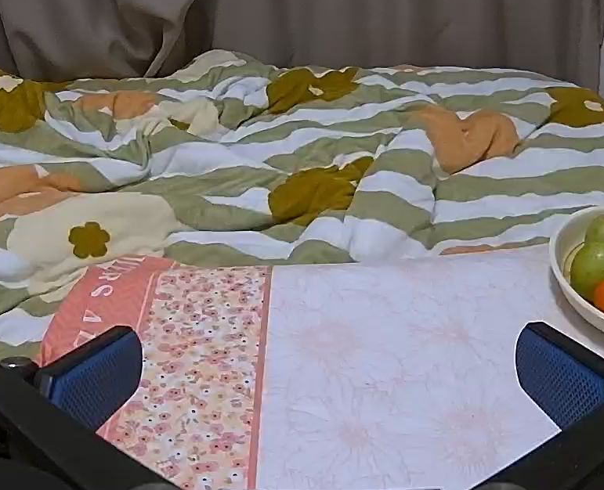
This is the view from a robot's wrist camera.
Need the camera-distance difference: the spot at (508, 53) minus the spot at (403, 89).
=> 0.28 metres
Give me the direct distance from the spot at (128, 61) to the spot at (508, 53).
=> 1.10 metres
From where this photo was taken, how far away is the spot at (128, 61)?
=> 1.50 metres
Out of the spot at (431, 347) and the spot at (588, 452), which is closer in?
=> the spot at (588, 452)
